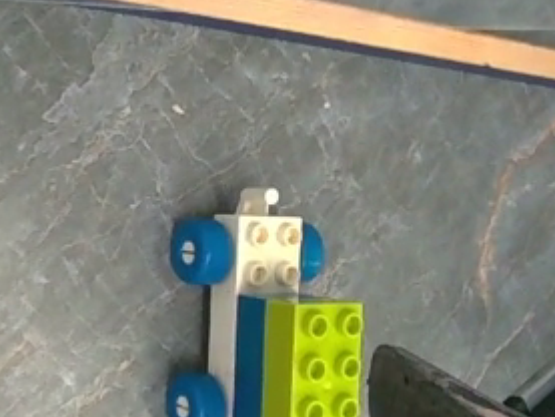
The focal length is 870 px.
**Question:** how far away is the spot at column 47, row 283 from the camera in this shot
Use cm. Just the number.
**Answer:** 33

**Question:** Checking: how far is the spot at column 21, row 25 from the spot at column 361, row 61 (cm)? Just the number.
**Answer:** 17

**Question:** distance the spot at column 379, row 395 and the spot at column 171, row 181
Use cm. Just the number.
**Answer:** 23

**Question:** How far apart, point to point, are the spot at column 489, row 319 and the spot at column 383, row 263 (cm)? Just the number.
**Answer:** 8

